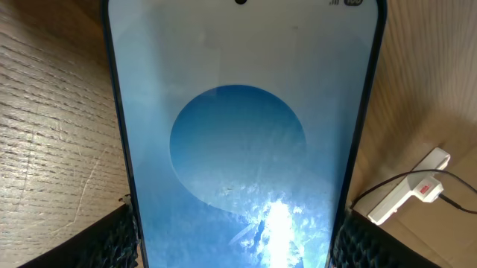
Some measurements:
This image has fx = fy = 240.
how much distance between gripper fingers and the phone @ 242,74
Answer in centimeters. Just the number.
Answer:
5.7
